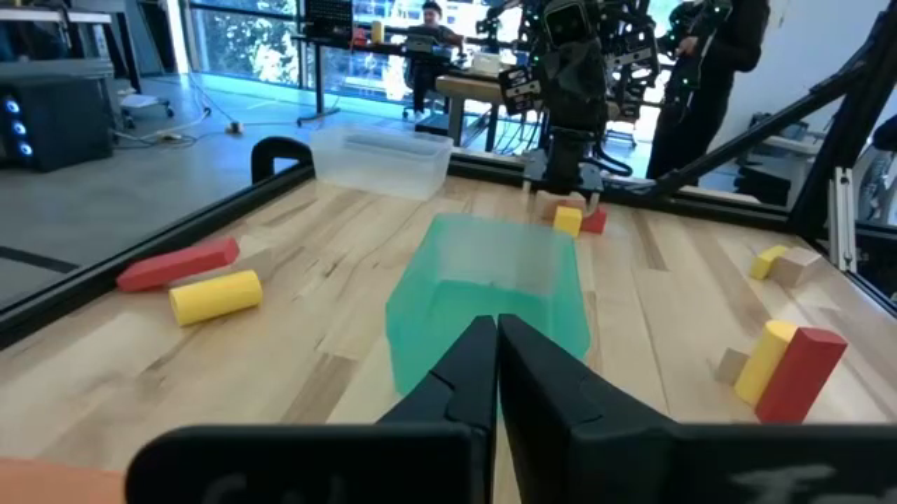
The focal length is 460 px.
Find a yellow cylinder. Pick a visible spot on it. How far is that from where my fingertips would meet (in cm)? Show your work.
Where the fingertips would meet: pixel (495, 336), depth ≈ 11.0 cm
Yellow cylinder: pixel (203, 300), depth ≈ 34.1 cm
Ahead = object depth - fingertip depth = 34.1 - 11.0 = 23.1 cm
Right of the fingertips ≈ -19.8 cm
Down from the fingertips ≈ 1.4 cm
Straight-line distance = sqrt(ahead^2 + right^2 + down^2) = sqrt(23.1^2 + (-19.8)^2 + 1.4^2) = 30.5 cm
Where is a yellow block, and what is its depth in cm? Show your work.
Location: (779, 329)
Opposite edges: (743, 399), (783, 322)
Apparent span = sqrt((783 - 743)^2 + (399 - 322)^2) = 87 px
Physical span ≈ 6.4 cm
Distance = focal length * physical span / apparent span = 460 * 6.4 / 87 = 33.8 cm
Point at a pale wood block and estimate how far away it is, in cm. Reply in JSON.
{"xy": [799, 265], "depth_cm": 51.0}
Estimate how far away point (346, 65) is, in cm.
470.4
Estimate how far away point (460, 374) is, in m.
0.073
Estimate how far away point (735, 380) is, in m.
0.350
